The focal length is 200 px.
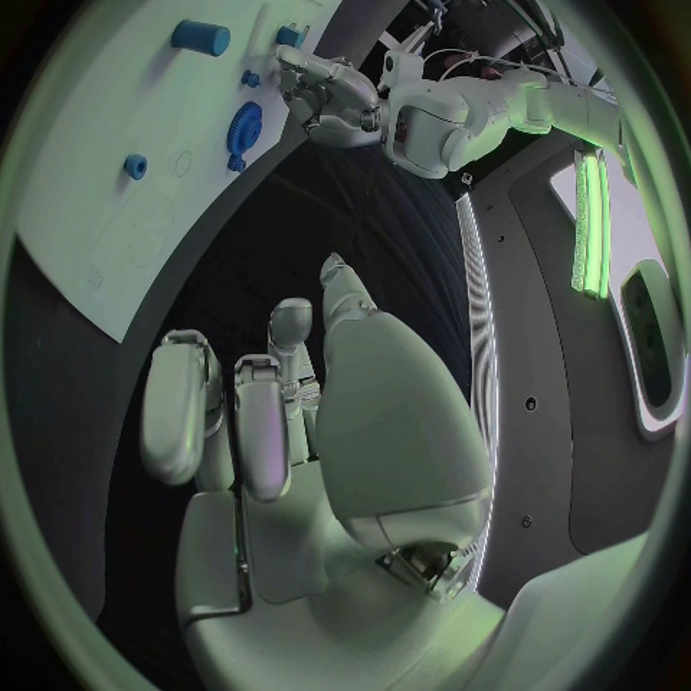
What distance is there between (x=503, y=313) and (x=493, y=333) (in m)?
0.187

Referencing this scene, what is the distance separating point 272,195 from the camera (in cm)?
55.8

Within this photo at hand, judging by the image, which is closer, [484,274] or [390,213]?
[390,213]

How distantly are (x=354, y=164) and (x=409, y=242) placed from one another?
49.0 centimetres

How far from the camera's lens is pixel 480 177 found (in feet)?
6.535

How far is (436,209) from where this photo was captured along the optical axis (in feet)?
5.268

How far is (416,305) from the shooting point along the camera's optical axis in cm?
99.4

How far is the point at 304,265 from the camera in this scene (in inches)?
23.62

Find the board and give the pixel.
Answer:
(143, 87)

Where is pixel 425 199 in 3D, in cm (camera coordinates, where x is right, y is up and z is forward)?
(76.4, 105.6, 146.7)

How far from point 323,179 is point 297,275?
0.433 m

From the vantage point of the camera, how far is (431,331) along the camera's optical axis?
1041 millimetres

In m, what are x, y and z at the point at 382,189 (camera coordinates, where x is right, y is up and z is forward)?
(0.251, 0.759, 1.018)

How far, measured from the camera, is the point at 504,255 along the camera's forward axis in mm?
1472

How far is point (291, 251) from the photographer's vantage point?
0.578 metres

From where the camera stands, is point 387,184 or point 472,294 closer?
point 387,184

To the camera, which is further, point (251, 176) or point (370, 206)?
point (370, 206)

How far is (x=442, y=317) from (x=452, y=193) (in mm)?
2129
